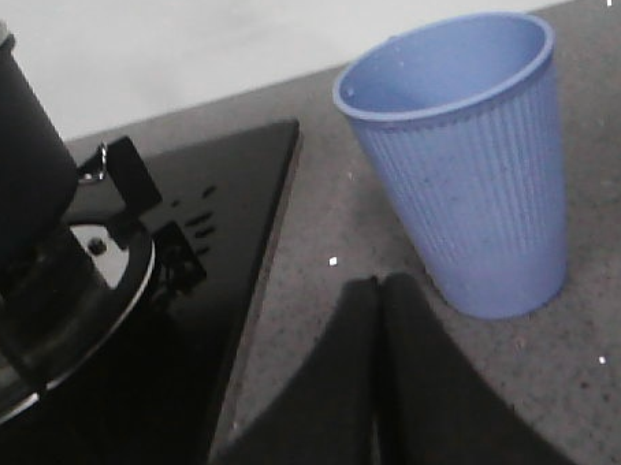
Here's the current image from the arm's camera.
- Can you estimate how wide the cup actually is (cm)? Return JSON.
- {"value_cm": 6.6}
- How long is the cup (cm)? Return JSON.
- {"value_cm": 11.8}
- camera to the cup distance pls
[cm] Return JSON.
- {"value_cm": 27.7}
